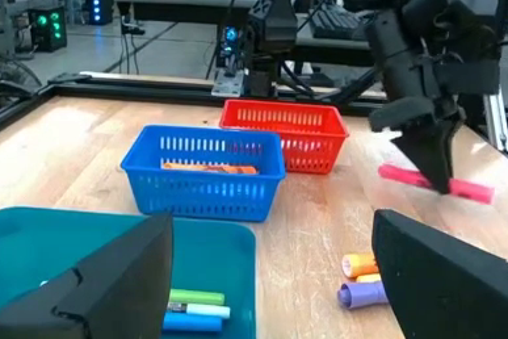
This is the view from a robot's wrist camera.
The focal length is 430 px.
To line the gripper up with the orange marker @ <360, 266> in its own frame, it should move 9.5 cm to the right and 15.0 cm down.
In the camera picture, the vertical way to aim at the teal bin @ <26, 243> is down.
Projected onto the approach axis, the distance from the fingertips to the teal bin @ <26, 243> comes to 16.5 cm.
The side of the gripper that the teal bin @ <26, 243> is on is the left.
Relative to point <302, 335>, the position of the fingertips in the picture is higher.
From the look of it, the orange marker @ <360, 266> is 34.5 cm from the camera.
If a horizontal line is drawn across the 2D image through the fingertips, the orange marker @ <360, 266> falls below it.
